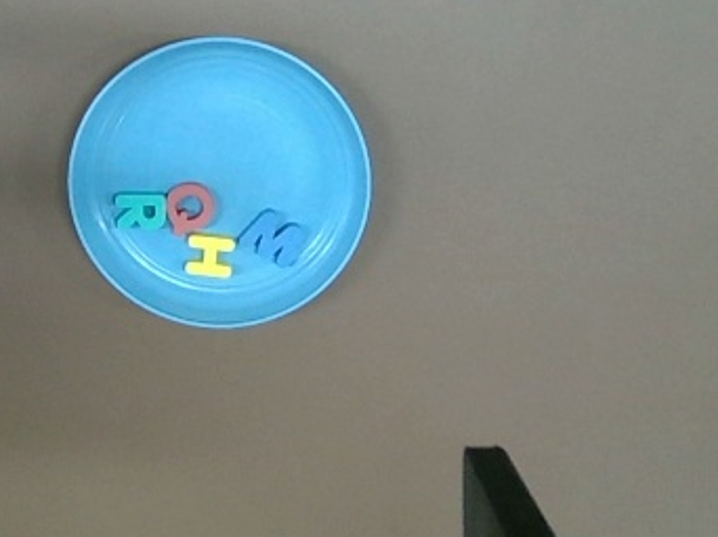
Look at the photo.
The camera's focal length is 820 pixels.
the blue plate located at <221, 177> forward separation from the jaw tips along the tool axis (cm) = 39.1
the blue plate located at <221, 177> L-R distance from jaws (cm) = left 2.5
